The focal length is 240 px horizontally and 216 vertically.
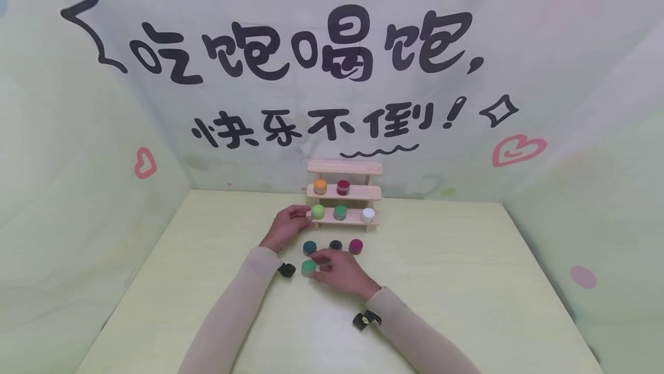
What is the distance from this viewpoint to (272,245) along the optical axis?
541 mm

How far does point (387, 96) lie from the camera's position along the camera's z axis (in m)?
0.496

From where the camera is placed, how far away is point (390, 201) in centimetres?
74.0

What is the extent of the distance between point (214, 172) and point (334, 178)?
348 millimetres

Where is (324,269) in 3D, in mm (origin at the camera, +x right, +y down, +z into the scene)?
(-20, 220, 574)

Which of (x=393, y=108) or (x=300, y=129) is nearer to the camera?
(x=393, y=108)

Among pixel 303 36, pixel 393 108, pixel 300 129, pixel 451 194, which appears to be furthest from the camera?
pixel 451 194

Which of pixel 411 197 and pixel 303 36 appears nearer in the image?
pixel 303 36

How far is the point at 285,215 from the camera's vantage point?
1.993 ft

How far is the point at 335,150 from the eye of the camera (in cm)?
63.2

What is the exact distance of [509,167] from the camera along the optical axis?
63.5 centimetres

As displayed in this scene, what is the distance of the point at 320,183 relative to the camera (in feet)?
2.029

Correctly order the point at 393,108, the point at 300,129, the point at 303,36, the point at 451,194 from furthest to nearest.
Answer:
1. the point at 451,194
2. the point at 300,129
3. the point at 393,108
4. the point at 303,36

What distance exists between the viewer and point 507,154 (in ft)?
1.946

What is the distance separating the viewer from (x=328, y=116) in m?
0.545

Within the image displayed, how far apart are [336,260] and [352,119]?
34.6 cm

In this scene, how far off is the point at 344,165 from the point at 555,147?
506 mm

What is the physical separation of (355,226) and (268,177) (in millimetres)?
302

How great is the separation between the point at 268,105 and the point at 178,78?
17.3 cm

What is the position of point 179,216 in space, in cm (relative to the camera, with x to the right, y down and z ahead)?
(-43.0, 9.6, 67.6)

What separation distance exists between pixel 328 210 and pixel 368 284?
0.229 metres

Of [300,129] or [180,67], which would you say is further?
[300,129]

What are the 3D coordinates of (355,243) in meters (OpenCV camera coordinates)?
(0.058, 0.162, 0.611)
